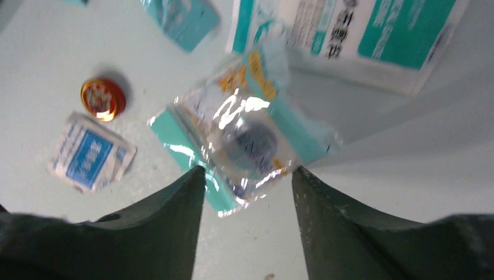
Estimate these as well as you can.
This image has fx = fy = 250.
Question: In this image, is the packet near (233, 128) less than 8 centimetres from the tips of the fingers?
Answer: Yes

